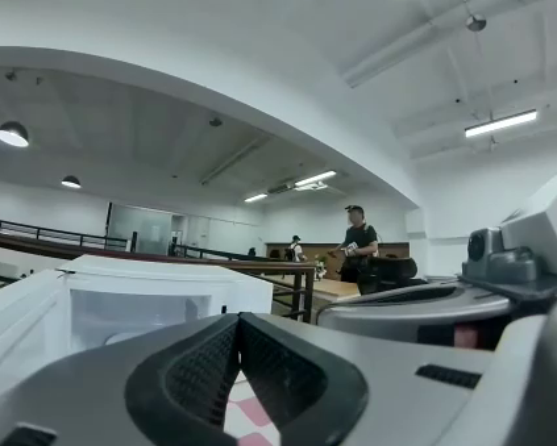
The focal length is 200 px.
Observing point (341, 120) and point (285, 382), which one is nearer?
point (285, 382)

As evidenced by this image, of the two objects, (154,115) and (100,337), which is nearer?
(100,337)

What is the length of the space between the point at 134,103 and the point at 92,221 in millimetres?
3785

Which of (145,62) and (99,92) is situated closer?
(145,62)

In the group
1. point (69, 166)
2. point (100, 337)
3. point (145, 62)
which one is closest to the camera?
point (100, 337)

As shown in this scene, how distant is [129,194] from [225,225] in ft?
9.544

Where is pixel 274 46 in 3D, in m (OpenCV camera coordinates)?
(0.052, -1.877, 1.715)

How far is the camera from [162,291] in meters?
0.326

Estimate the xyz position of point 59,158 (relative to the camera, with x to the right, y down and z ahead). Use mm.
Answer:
(-5799, -1767, 3202)

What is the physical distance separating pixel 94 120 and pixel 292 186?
479.3 centimetres

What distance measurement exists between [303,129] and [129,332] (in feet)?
6.192

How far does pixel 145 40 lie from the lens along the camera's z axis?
87.9 cm

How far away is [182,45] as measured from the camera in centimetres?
106.6

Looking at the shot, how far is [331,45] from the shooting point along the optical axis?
6.803 ft

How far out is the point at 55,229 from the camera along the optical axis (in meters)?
3.324

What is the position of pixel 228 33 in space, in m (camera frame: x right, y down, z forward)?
(-0.366, -1.759, 1.361)

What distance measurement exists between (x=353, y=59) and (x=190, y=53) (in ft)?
7.470

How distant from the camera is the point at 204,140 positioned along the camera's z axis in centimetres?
380.5

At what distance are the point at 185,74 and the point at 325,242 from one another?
5.122 m

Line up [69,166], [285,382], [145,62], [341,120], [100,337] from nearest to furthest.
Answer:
[285,382] < [100,337] < [145,62] < [341,120] < [69,166]

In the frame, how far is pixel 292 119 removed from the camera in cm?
168.1

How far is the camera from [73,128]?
260.9cm

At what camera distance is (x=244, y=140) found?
152.59 inches
